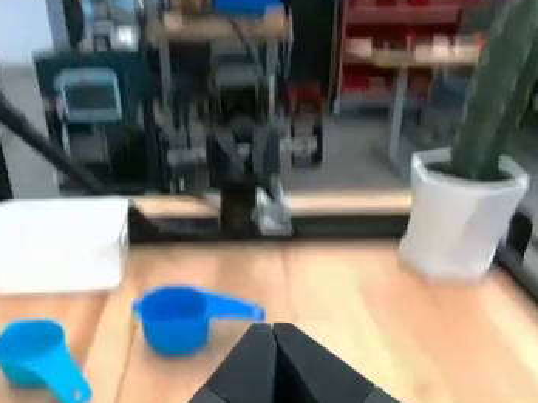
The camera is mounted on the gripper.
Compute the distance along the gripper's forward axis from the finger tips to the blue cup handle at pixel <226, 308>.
~38.9 centimeters
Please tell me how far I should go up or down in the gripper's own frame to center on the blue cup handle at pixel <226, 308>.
18.4 centimeters down
